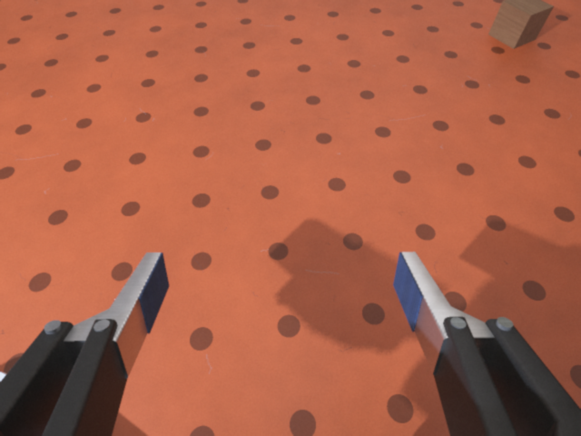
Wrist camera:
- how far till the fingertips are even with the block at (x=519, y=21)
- That'd be 232 mm.
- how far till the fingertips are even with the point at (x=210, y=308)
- That'd be 20 mm.
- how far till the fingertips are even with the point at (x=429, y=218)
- That'd be 68 mm.
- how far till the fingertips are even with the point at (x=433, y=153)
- That'd be 118 mm.
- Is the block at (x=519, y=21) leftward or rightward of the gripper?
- Right, that's it.
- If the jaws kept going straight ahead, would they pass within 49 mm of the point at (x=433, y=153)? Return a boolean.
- False
